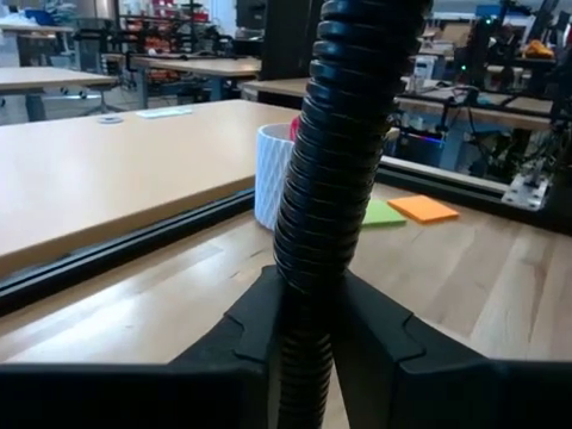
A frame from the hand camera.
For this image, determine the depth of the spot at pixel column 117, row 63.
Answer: 3.62 m
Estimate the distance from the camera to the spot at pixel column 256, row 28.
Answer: 4.27 m
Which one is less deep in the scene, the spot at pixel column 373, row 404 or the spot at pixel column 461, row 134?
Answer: the spot at pixel column 373, row 404
